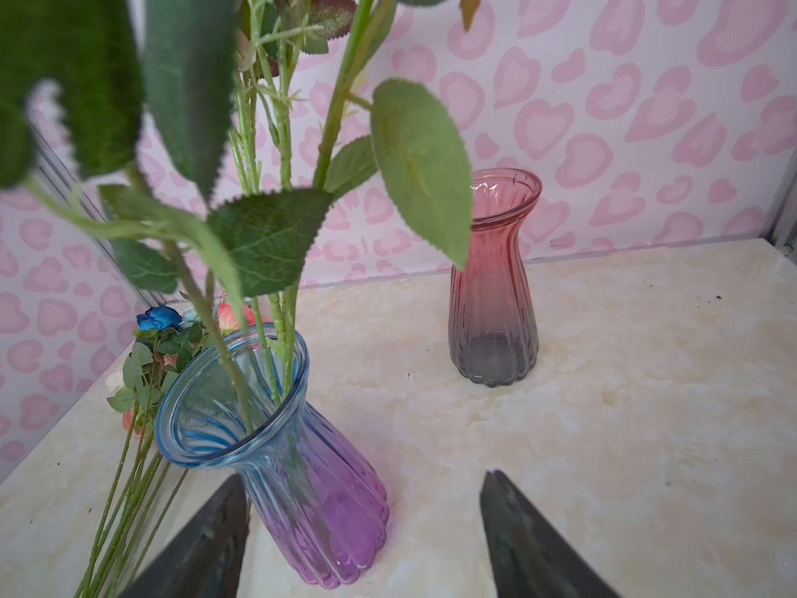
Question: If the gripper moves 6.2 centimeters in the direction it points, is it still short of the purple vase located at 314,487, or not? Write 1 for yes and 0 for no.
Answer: 1

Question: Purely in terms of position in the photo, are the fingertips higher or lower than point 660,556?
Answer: higher

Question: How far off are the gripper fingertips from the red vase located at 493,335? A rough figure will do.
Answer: approximately 30 centimeters

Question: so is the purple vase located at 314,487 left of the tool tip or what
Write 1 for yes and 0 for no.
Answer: 1

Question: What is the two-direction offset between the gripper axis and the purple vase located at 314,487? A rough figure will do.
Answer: left: 3 centimeters, down: 13 centimeters

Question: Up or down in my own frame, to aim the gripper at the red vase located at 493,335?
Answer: down

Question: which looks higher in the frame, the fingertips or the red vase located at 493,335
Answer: the red vase located at 493,335

